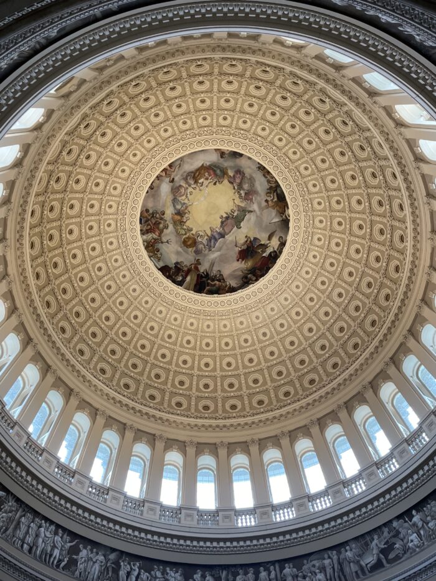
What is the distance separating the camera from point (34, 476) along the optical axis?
17984mm

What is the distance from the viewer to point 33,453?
19.1 metres

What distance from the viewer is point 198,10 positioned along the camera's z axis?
12633mm

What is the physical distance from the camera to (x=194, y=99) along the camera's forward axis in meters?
26.1

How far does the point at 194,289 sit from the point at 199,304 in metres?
1.06

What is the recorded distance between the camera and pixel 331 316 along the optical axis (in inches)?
1131

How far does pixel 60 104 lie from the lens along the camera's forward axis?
1956 centimetres

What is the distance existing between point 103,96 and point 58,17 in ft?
38.8

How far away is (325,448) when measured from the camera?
23047mm

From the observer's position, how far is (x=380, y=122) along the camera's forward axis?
20.8 m

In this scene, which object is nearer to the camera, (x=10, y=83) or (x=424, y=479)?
(x=10, y=83)

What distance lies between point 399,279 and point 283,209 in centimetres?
857

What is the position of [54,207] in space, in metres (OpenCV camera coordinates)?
(-8.01, -4.09, 25.05)

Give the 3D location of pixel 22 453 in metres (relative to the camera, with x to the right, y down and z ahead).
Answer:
(-6.88, 5.73, 18.02)

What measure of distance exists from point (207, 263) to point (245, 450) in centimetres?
1203

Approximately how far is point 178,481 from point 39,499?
704 centimetres

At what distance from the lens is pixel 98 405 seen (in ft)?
79.9

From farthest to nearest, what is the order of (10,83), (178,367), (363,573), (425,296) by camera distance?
(178,367) > (425,296) > (363,573) > (10,83)

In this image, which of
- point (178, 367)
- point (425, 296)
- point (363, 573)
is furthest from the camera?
point (178, 367)

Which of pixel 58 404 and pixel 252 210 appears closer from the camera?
pixel 58 404

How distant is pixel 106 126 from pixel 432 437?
19.9 m

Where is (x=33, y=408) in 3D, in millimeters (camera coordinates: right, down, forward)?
(-7505, 4810, 20781)

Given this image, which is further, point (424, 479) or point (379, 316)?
point (379, 316)
